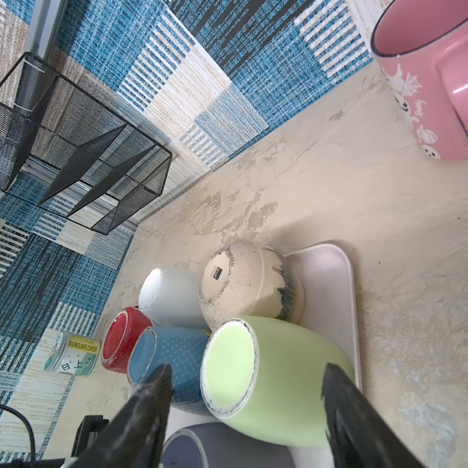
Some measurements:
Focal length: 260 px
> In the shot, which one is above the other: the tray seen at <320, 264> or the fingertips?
The tray seen at <320, 264>.
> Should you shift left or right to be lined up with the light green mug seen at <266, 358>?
Right.
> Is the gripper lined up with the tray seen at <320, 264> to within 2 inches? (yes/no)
No.
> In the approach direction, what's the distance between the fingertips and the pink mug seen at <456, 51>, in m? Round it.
0.12 meters.
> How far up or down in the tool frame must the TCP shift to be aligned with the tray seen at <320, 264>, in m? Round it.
Down by 0.07 meters.
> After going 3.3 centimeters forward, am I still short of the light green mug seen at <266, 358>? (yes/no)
Yes.
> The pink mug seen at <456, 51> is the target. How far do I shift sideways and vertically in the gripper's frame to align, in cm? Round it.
Right by 12 centimeters and up by 11 centimeters.
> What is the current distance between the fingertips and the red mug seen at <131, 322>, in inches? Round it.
13 inches.
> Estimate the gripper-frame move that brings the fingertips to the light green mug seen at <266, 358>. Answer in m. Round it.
Right by 0.01 meters, down by 0.05 meters and forward by 0.05 meters.
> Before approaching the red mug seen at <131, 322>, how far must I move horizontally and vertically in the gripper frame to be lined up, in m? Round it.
Left by 0.17 meters and down by 0.19 meters.
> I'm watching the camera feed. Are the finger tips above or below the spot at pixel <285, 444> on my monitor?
Above.
